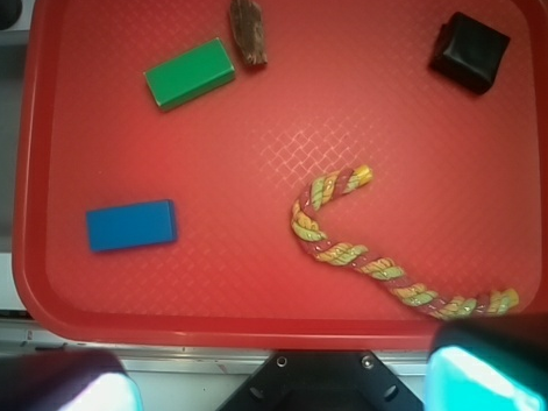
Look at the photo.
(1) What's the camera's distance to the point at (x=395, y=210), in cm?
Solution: About 27.0cm.
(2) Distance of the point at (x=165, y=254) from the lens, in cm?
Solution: Approximately 27.0cm.
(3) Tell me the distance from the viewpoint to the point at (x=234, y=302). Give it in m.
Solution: Around 0.265m.
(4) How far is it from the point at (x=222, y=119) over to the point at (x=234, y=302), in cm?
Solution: About 13.0cm.
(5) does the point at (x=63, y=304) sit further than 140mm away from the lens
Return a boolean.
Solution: true
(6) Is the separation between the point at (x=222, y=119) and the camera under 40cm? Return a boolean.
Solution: true
